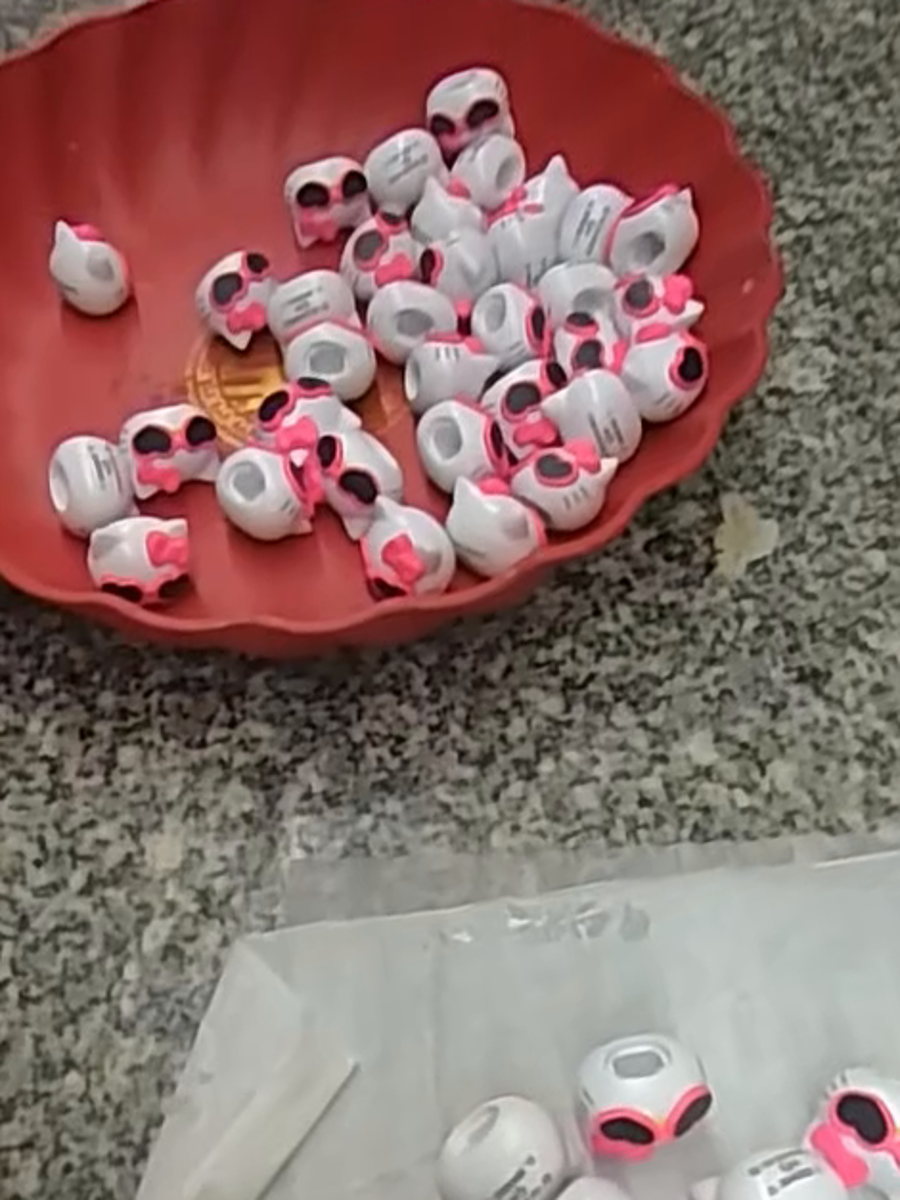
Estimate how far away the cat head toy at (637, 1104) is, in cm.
23.3
